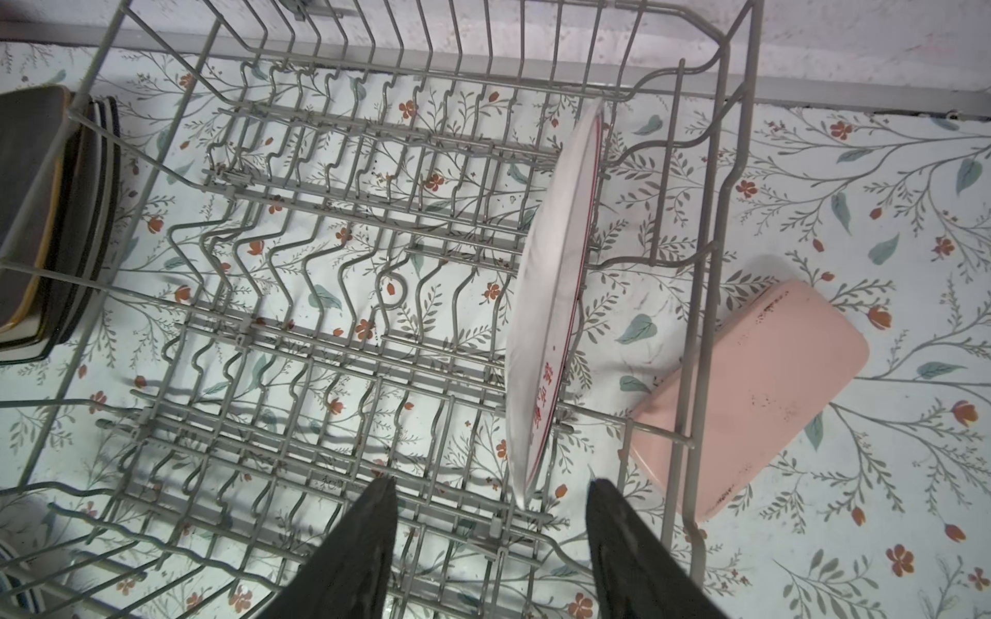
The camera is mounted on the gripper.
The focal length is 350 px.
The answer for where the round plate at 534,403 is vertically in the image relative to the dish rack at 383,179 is down.
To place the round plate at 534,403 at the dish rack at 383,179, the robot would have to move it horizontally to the left in the image.
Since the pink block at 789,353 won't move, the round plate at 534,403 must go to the right in the image to meet it.
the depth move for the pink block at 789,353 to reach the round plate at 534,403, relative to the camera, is closer
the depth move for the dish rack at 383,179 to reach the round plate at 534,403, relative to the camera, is closer
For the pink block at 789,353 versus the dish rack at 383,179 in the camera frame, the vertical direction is down.
